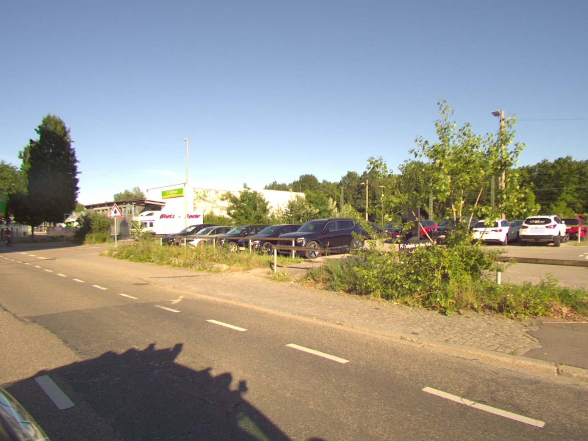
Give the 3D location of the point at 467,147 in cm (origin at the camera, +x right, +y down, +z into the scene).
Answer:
(335, -137, 715)

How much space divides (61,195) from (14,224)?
26.3 m

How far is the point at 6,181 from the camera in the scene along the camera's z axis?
204 feet

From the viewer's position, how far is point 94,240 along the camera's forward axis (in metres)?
43.2

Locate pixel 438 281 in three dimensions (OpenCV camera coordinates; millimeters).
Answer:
(2844, 1166, 7301)

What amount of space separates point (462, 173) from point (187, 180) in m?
27.0

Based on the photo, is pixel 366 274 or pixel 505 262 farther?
pixel 366 274

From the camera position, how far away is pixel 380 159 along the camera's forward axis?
793cm

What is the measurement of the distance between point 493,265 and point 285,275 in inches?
262

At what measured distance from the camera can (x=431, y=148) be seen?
7753 millimetres

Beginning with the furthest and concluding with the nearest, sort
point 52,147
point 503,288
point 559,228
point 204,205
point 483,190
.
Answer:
1. point 204,205
2. point 52,147
3. point 559,228
4. point 483,190
5. point 503,288

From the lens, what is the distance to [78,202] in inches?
1892

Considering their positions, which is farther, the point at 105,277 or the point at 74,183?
the point at 74,183

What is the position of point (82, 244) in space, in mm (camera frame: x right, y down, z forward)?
(-22963, 2495, 42107)

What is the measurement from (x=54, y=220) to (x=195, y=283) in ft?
137

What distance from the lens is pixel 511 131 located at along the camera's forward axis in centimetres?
747

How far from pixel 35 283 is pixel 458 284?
1312 centimetres

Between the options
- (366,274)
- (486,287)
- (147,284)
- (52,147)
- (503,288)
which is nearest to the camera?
(503,288)

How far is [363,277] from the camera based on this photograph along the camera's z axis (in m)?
8.75

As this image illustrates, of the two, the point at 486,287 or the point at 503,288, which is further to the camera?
the point at 486,287

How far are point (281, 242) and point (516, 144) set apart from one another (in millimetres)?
9834

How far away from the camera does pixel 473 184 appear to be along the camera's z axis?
6.72 metres

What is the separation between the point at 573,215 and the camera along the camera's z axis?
3972 centimetres
